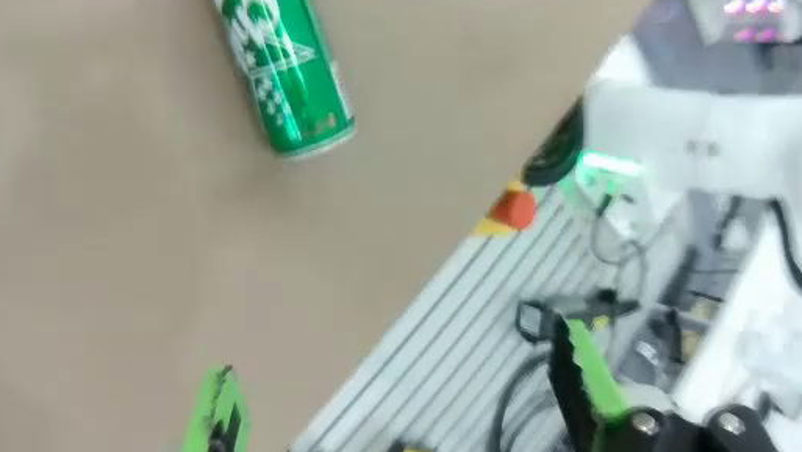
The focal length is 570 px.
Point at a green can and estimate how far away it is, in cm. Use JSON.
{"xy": [283, 57], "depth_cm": 28.4}
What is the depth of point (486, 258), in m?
0.63
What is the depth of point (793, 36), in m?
1.89
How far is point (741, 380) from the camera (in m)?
0.89
